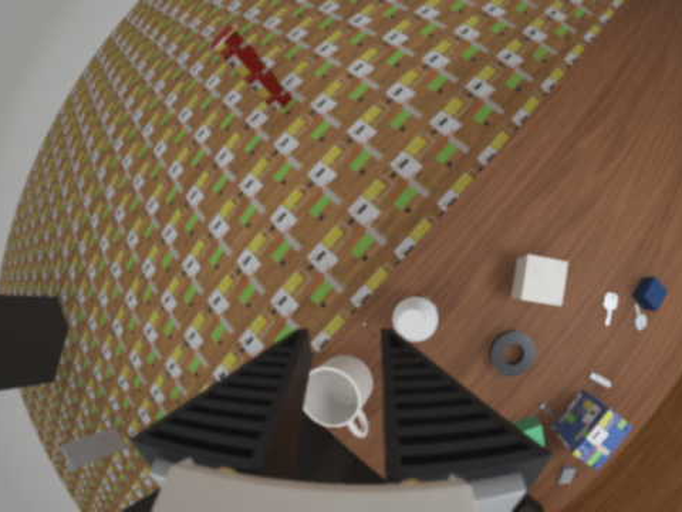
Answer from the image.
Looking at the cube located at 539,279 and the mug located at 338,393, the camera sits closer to the cube.
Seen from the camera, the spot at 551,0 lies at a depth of 112.7 cm.
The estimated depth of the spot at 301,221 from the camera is 139.7 cm.
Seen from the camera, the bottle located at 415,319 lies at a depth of 31.6 cm.
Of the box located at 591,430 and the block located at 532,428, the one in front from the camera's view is the box.
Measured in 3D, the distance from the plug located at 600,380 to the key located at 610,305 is 12.0 cm.
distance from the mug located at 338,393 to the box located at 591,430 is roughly 37.8 cm
